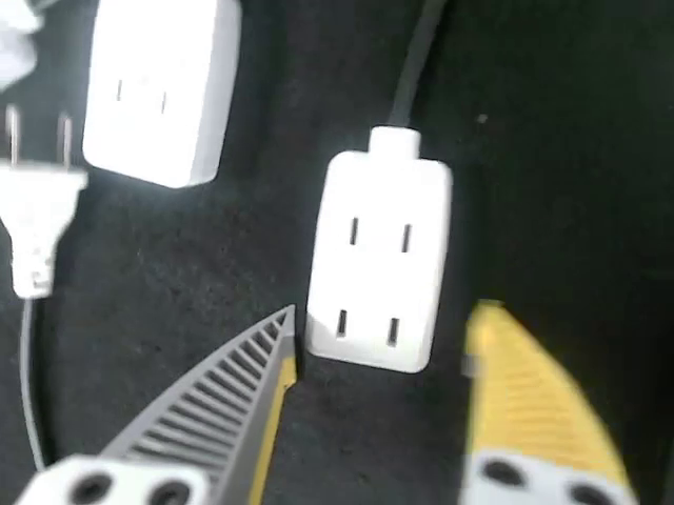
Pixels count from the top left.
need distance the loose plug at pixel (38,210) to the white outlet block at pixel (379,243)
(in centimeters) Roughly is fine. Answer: 9 centimetres
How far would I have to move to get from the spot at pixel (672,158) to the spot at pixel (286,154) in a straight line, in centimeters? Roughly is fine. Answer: 10 centimetres
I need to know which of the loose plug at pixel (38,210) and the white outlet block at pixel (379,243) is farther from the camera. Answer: the loose plug
